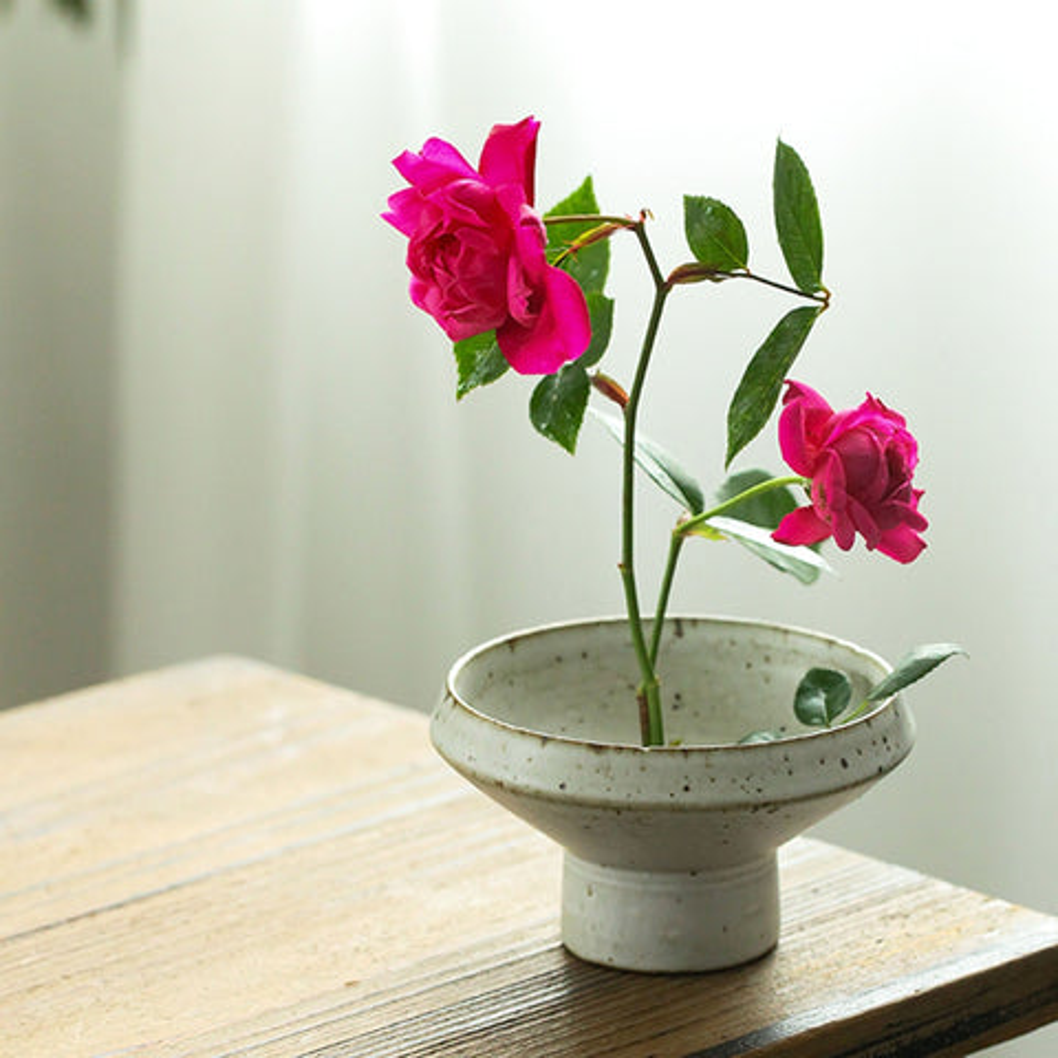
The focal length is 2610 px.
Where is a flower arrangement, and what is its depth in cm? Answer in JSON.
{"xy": [565, 342], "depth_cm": 93.8}
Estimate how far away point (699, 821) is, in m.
0.981
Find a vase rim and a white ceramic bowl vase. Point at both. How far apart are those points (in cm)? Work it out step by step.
Vase rim: at (671, 618), depth ≈ 112.1 cm
White ceramic bowl vase: at (675, 794), depth ≈ 97.0 cm
Gap across the image ≈ 6.1 cm
Depth gap = 112.1 - 97.0 = 15.1 cm
Total distance = sqrt(gap across the image^2 + depth gap^2) = sqrt(6.1^2 + 15.1^2) = 16.3 cm
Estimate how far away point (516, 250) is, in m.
0.931
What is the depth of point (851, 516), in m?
0.947
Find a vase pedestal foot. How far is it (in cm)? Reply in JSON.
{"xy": [668, 915], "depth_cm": 103.4}
